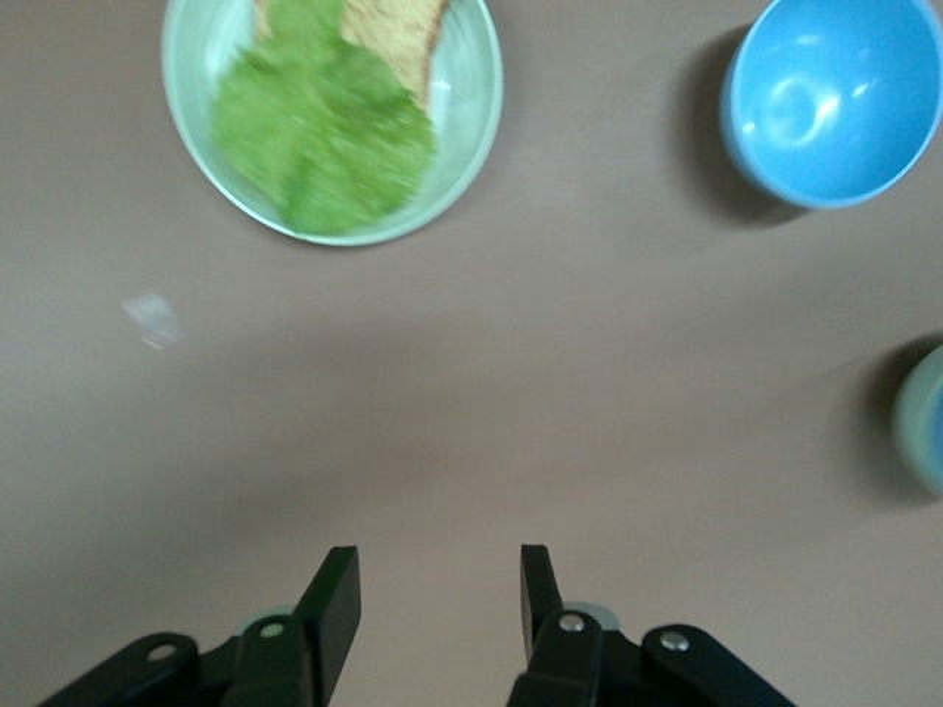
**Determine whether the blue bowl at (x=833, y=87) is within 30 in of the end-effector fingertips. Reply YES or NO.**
YES

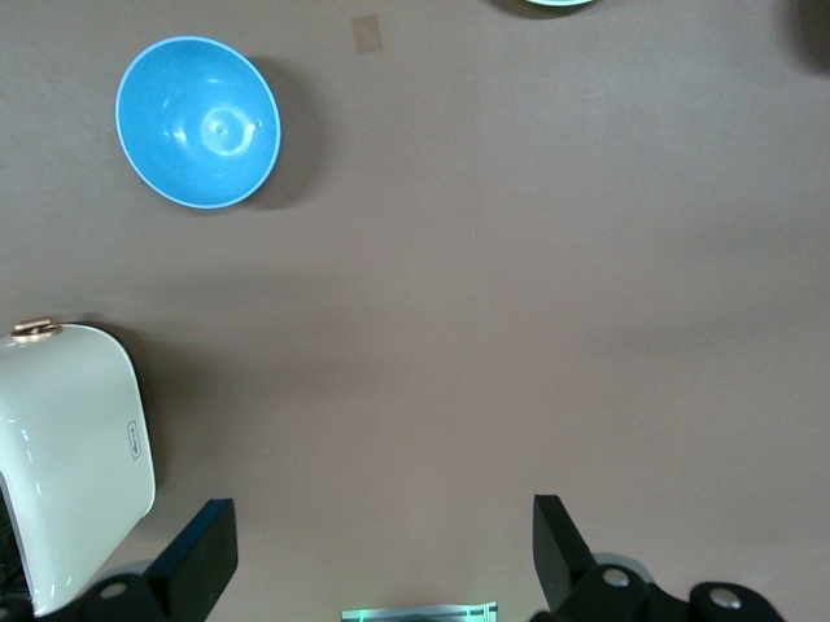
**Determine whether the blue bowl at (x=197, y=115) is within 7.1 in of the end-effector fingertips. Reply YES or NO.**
NO

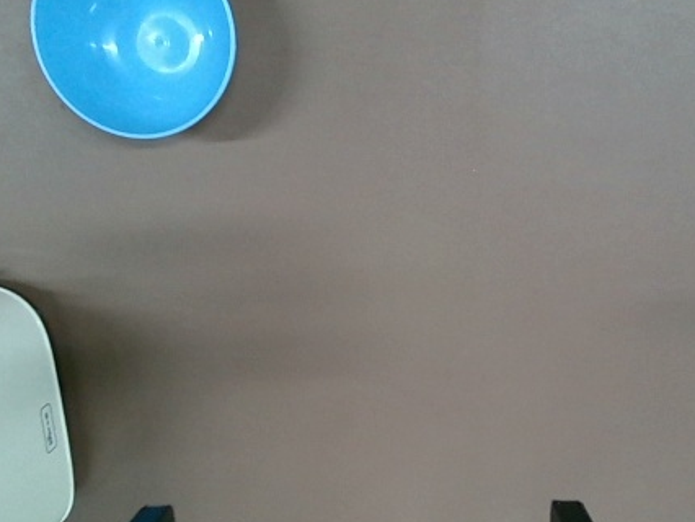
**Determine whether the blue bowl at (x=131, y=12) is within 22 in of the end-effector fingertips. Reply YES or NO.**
YES

